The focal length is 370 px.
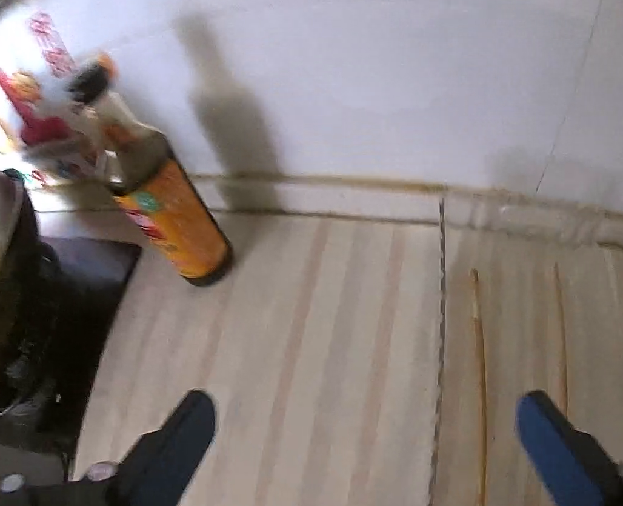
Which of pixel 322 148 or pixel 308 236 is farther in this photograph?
pixel 308 236

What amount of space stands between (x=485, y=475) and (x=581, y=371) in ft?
0.417

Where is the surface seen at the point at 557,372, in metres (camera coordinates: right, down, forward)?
(0.209, 0.100, 0.255)

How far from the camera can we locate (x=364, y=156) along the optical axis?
0.332 metres

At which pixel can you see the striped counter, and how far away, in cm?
[301,358], 31.5 cm

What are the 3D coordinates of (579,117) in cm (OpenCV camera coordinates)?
(20.2, -11.2, 22.0)

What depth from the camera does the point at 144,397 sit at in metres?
0.321

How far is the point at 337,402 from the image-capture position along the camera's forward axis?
0.942ft

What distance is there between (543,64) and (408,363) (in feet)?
0.850

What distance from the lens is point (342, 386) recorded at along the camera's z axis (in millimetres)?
294

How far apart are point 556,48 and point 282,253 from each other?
307 millimetres

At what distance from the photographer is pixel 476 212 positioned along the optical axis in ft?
1.094

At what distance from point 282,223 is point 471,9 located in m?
0.279

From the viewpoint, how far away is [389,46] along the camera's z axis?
231 millimetres

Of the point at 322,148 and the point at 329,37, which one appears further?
the point at 322,148

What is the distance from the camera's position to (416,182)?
1.120 ft

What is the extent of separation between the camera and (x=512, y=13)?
177 mm

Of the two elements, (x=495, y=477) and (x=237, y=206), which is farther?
(x=237, y=206)
